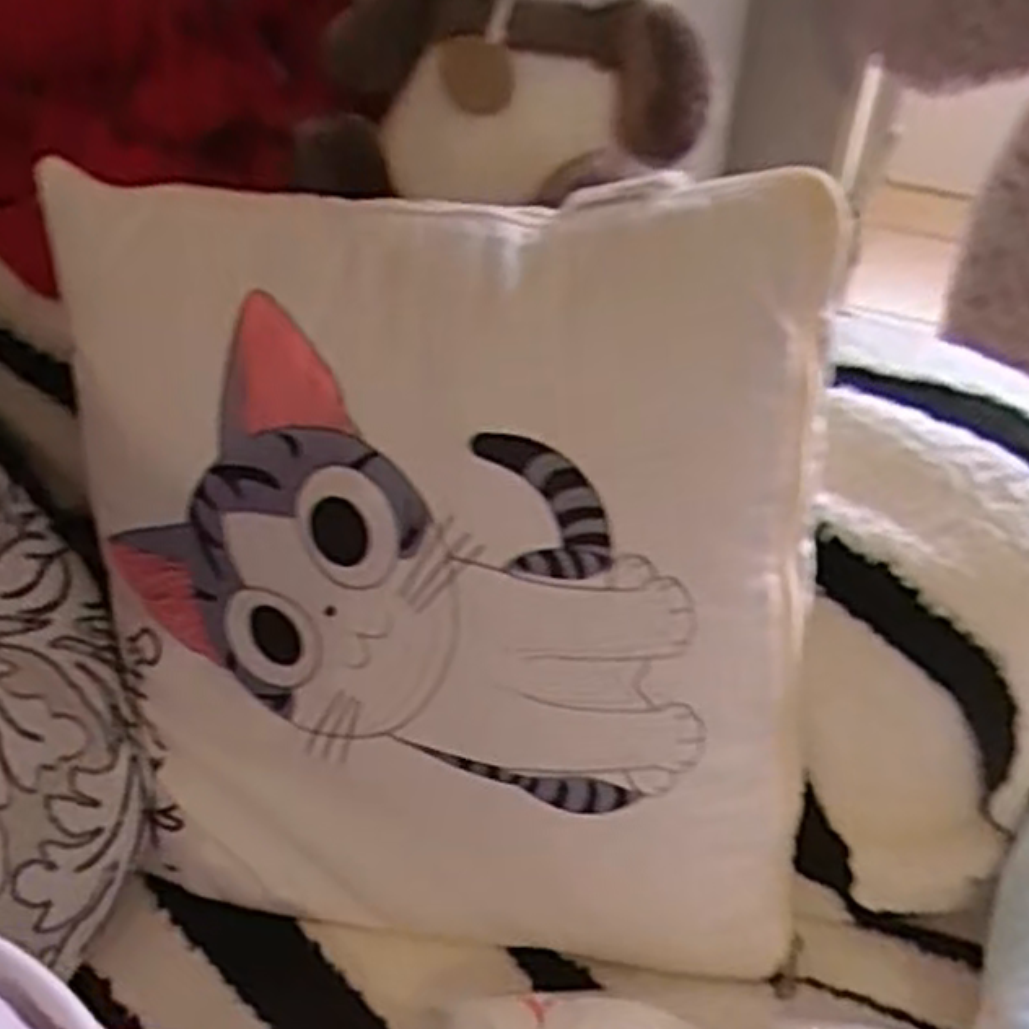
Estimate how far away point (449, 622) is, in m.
0.47
